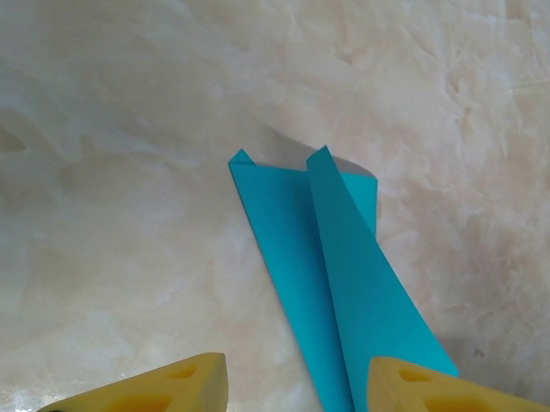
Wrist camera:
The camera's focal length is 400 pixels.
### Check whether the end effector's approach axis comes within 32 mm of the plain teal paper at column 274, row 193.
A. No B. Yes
B

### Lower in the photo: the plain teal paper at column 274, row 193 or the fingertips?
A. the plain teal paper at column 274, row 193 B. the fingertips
B

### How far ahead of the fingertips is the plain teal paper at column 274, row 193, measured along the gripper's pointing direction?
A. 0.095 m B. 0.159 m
A

